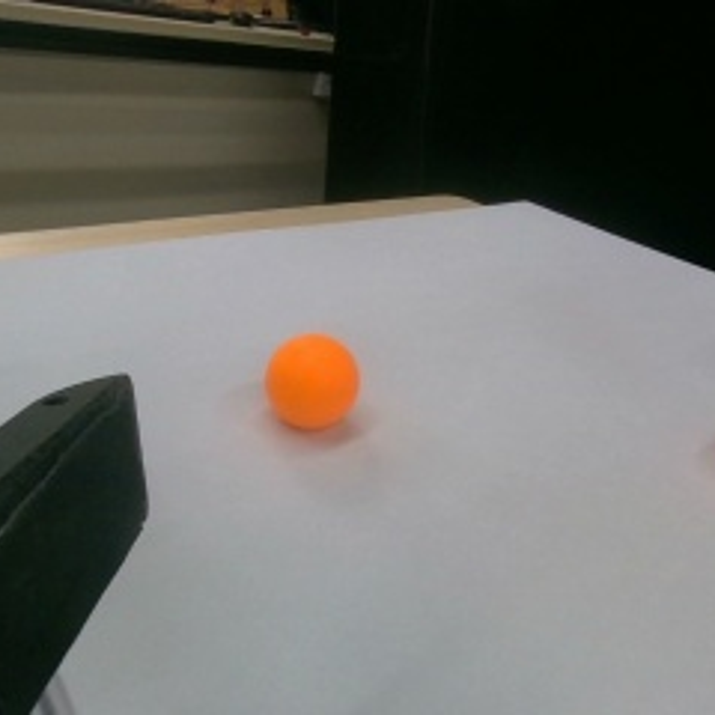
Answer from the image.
the orange ping-pong ball seen at 311,373 measured width ... 38 millimetres
the orange ping-pong ball seen at 311,373 distance from viewpoint ... 260 millimetres
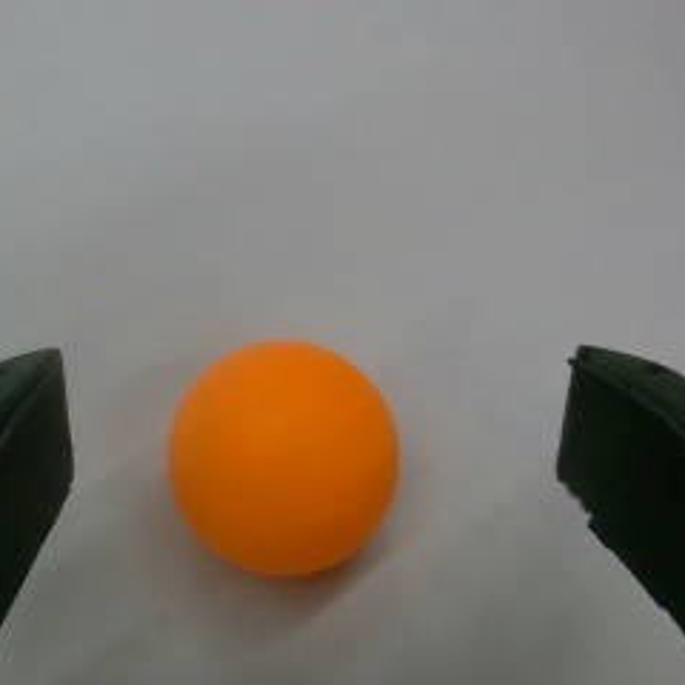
the orange ball measured width ... 37 millimetres
the orange ball distance from viewpoint ... 95 millimetres
